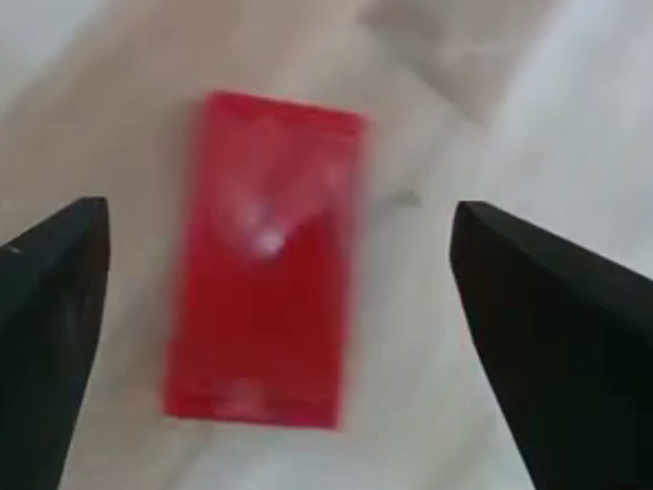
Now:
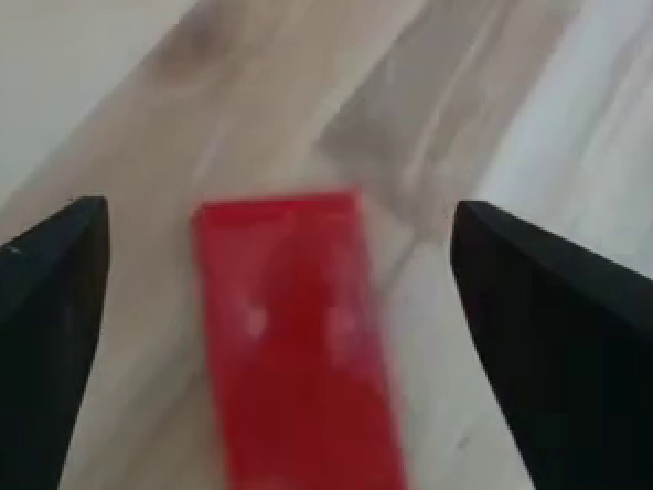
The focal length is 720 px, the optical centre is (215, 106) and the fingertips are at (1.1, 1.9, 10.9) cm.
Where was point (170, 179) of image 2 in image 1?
[209, 49]
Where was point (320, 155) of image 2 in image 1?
[360, 31]
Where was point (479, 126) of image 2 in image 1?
[525, 4]
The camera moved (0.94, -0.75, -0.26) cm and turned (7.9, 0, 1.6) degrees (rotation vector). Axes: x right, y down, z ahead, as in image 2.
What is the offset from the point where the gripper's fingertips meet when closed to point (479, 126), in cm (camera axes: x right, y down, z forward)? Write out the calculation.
Same point in image 1: (525, 4)
Lens distortion: small
Without the rotation = (525, 4) rotated by (-7.9, 0, -1.6) degrees = (520, 95)
Shift in x = 520 - 479 = 41 px
Pixels from centre = 520 - 215 = 305 px
Depth = (focal length * move right - pixels from centre * move ahead) / shift = (720 * 0.94 - 305 * (-0.26)) / 41 = (676.8 - (-79.3)) / 41 = 756.1 / 41 = 18.4 cm
Right of the camera = (x - centre x) * depth / focal length = (479 - 215) * 18.4 / 720 = 6.7 cm
Down from the camera = (y - centre y) * depth / focal length = (126 - 106) * 18.4 / 720 = 0.5 cm
From the fingertips = (right, down, depth) - fingertips = (6.7, 0.5, 18.4) - (1.1, 1.9, 10.9) = (5.6, -1.4, 7.5) cm
If I closed now, would that point be between the fingertips? no
